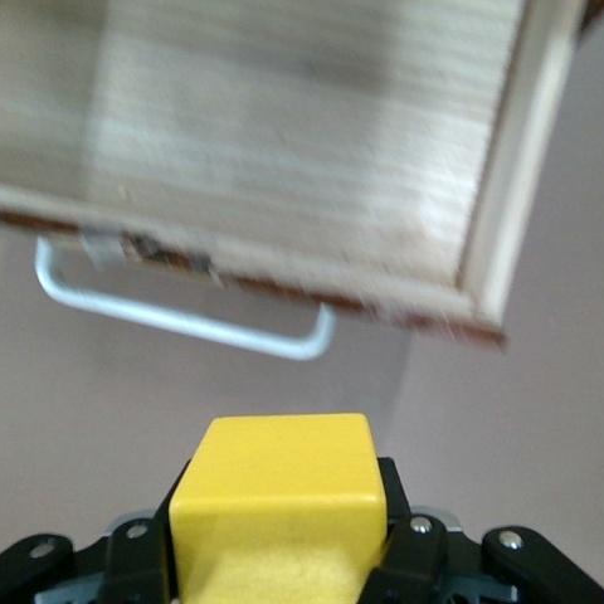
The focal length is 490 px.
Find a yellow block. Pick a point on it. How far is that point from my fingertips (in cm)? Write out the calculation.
Where the fingertips would meet: at (290, 481), depth: about 16.4 cm
Yellow block: at (278, 506), depth: about 10.9 cm
Forward = object depth - fingertip depth = 10.9 - 16.4 = -5.5 cm
Right of the fingertips: about 0.1 cm
Down from the fingertips: about -1.4 cm
Total distance = sqrt(forward^2 + right^2 + down^2) = sqrt((-5.5)^2 + 0.1^2 + (-1.4)^2) = 5.7 cm
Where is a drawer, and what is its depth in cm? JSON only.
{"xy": [337, 154], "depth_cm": 28.6}
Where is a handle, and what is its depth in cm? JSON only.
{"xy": [106, 307], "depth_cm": 26.4}
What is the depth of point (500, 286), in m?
0.238
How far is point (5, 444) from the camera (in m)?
0.414
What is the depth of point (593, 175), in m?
0.397
